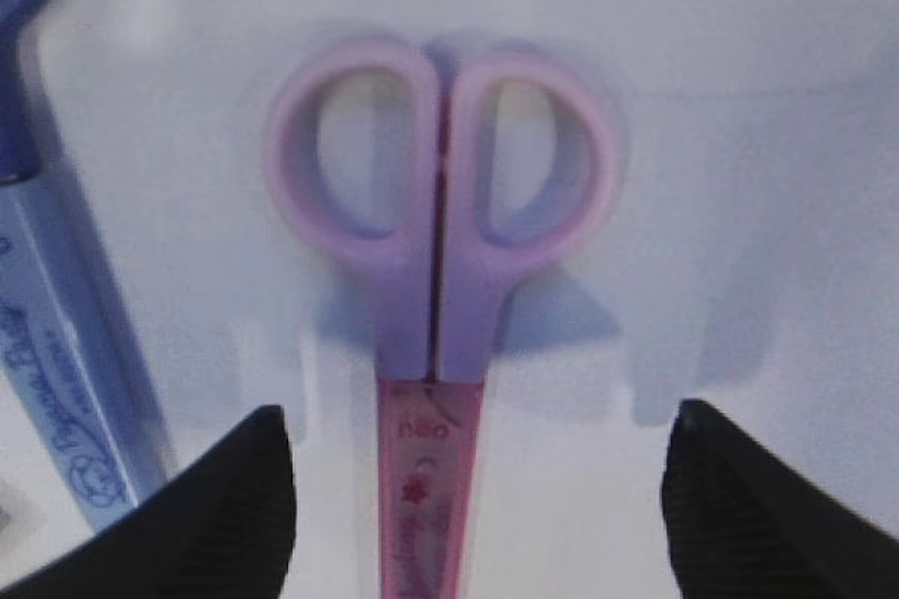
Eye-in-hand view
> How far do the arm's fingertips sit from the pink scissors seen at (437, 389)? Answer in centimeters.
0.9 centimeters.
